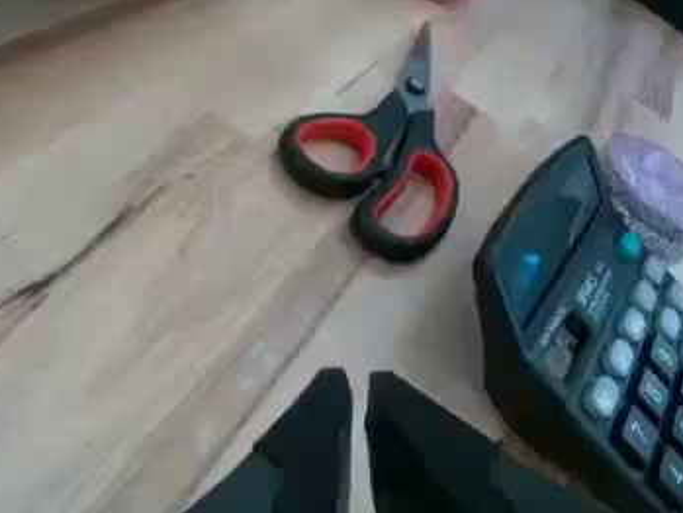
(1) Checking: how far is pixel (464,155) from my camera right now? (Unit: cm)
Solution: It's about 33.7 cm away.
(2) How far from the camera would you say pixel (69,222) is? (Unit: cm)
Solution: 20.1 cm from the camera.
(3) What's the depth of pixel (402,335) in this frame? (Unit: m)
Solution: 0.234 m or so.
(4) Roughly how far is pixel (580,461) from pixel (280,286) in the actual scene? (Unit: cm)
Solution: About 11.6 cm, straight-line.
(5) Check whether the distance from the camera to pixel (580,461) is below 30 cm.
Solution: yep
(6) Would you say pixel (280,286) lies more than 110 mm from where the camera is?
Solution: yep
